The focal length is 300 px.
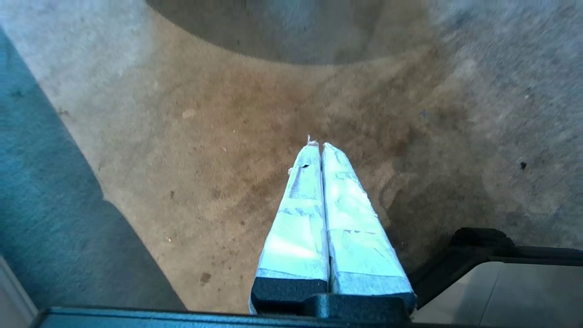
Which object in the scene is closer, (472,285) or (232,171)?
(472,285)

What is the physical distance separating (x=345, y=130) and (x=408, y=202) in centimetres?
19.5

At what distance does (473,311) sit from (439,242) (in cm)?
25.5

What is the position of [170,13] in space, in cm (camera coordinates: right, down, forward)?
(-25.3, -32.7, 61.5)

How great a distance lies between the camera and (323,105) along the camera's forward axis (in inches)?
23.78

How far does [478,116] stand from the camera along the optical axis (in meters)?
0.59

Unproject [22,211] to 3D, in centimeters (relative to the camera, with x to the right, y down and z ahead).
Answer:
(-56.8, 8.7, 62.5)

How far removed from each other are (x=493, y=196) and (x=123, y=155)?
2.508 feet

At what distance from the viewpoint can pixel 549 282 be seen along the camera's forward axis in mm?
348

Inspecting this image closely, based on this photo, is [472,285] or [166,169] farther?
[166,169]

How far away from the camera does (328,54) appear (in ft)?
1.98

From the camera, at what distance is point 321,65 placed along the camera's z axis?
0.60 meters

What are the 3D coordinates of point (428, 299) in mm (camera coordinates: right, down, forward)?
(170, 160, 362)

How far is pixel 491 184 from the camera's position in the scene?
594 mm

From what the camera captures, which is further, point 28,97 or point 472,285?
point 28,97

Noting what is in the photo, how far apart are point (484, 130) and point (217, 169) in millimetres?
550

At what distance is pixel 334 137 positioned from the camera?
1.972 feet

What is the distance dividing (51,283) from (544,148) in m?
1.05

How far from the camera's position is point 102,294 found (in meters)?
0.62

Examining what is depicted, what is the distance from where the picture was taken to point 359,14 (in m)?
0.60

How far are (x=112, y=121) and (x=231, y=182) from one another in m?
0.28
